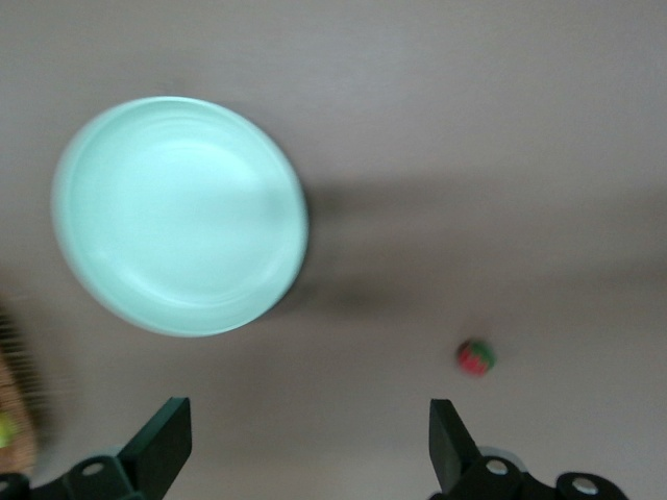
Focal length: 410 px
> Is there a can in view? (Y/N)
N
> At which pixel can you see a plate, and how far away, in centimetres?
(182, 214), 34.3 centimeters
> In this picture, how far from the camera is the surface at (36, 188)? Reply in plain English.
The depth is 34.3 centimeters.
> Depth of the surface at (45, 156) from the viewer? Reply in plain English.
It's about 33.6 centimeters away.
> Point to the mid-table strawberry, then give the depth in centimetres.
(475, 357), 37.6 centimeters
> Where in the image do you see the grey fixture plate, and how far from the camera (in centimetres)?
I don't see the grey fixture plate anywhere in the frame.
